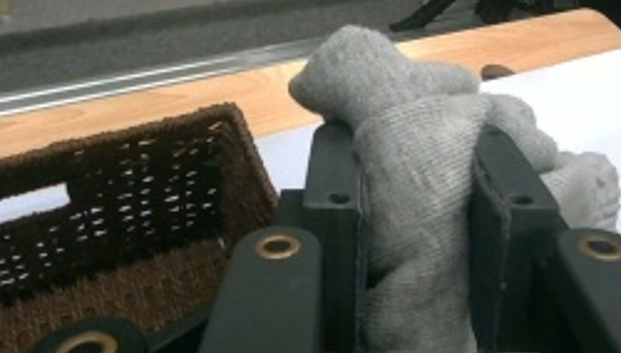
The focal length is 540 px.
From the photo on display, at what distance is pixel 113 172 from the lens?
0.31m

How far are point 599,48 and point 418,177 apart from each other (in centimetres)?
68.2

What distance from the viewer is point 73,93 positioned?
1288 mm

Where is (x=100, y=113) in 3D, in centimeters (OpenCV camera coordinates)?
(-17.8, -5.6, 47.6)

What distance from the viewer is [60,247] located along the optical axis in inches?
13.31

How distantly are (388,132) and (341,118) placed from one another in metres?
0.02

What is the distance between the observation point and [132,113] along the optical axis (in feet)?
1.58

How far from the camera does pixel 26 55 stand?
1340mm

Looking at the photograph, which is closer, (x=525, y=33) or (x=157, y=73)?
(x=525, y=33)

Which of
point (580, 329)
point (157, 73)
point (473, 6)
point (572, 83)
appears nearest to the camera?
point (580, 329)

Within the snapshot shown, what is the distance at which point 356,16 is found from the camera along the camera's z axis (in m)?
1.62

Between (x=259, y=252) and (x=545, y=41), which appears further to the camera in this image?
(x=545, y=41)

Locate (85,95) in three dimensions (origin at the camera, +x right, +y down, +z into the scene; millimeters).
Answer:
(-518, -191, 1290)

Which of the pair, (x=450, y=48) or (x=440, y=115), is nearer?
(x=440, y=115)

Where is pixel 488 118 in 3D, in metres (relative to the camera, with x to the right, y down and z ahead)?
(0.035, -0.011, 0.103)

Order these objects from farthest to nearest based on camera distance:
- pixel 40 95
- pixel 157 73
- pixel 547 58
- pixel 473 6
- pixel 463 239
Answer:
1. pixel 473 6
2. pixel 157 73
3. pixel 40 95
4. pixel 547 58
5. pixel 463 239

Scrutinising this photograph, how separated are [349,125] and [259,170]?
186mm

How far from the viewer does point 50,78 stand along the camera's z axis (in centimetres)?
131.4

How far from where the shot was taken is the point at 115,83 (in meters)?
1.32

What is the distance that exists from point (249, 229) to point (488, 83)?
33.8 centimetres

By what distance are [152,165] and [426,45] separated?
1.260ft

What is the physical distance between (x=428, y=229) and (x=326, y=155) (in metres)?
0.02

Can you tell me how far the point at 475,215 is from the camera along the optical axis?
86 mm
